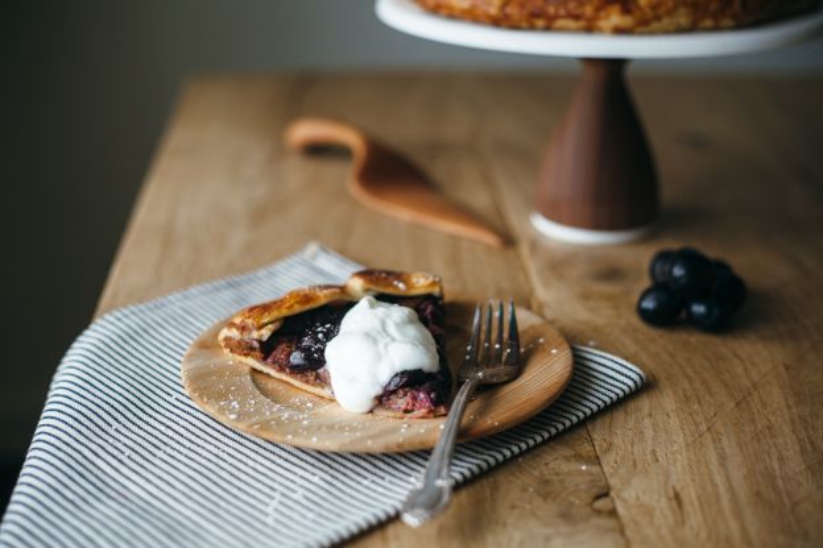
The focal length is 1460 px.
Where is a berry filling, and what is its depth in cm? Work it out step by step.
Pixel: (326, 326)
Edge pixels: (269, 337), (447, 368)
Apparent size = √((447 − 269)² + (368 − 337)²) = 181 px
Physical size ≈ 9.8 cm
Depth = focal length × physical size / apparent size = 1460 × 9.8 / 181 = 79.0 cm
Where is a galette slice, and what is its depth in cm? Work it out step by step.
Pixel: (354, 341)
Edge pixels: (222, 331), (443, 349)
Apparent size = √((443 − 222)² + (349 − 331)²) = 222 px
Physical size ≈ 12.1 cm
Depth = focal length × physical size / apparent size = 1460 × 12.1 / 222 = 79.6 cm
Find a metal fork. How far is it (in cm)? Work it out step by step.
Pixel: (470, 377)
Edge pixels: (414, 524), (509, 301)
Apparent size = √((509 − 414)² + (524 − 301)²) = 242 px
Physical size ≈ 12.4 cm
Depth = focal length × physical size / apparent size = 1460 × 12.4 / 242 = 74.8 cm
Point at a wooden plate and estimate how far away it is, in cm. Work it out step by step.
Pixel: (371, 431)
Edge pixels: (199, 405), (566, 383)
Apparent size = √((566 − 199)² + (405 − 383)²) = 368 px
Physical size ≈ 19.4 cm
Depth = focal length × physical size / apparent size = 1460 × 19.4 / 368 = 77.0 cm
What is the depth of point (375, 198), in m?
1.128
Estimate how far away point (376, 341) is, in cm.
77.2
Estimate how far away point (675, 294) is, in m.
0.909
